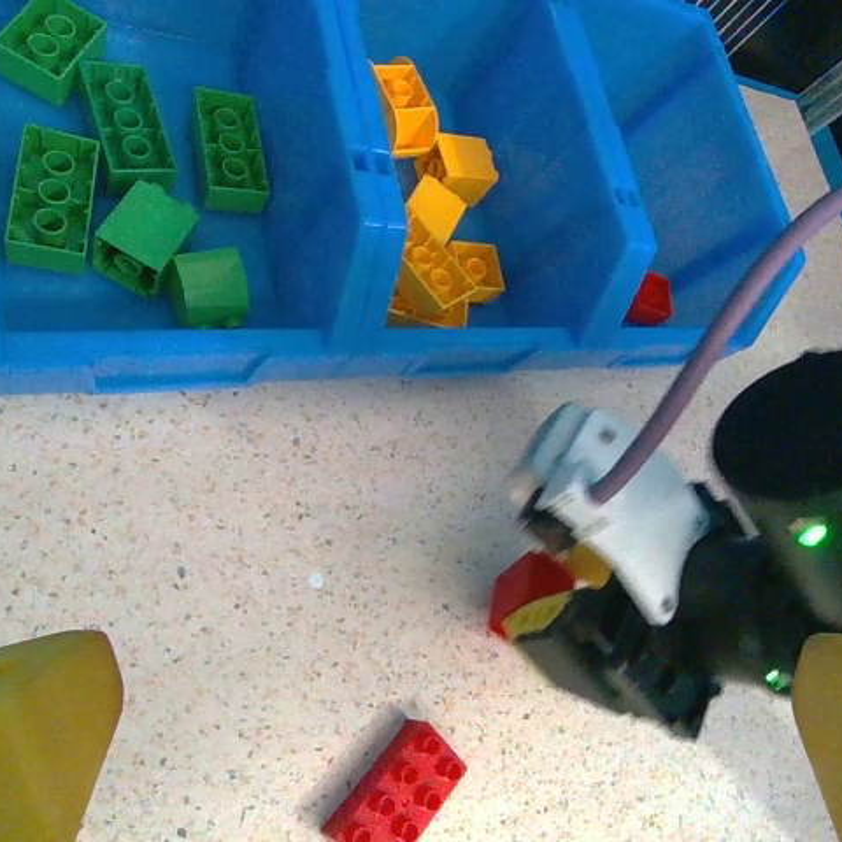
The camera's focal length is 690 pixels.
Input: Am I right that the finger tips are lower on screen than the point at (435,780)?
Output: No.
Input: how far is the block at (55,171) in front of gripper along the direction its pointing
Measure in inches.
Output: 10.7 inches.
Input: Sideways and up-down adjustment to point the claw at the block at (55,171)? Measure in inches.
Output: 7.6 inches left / 1.2 inches up.
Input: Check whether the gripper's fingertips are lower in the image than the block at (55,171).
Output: Yes.
